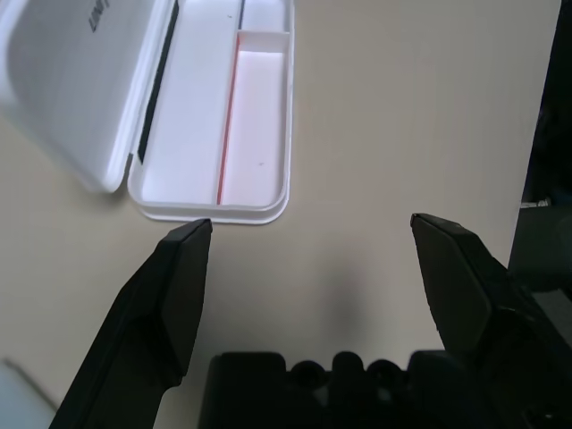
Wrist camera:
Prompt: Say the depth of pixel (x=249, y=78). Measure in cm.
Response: Pixel (x=249, y=78) sits about 24.2 centimeters away.

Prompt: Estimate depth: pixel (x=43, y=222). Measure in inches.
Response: 7.4 inches.

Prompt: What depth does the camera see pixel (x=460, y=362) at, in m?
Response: Somewhere near 0.064 meters.

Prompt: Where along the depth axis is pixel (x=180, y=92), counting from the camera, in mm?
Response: 234 millimeters, roughly.

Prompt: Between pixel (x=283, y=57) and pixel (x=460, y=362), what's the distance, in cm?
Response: ~23.7 centimeters

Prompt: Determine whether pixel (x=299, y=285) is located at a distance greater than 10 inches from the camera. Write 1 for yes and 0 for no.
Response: 0

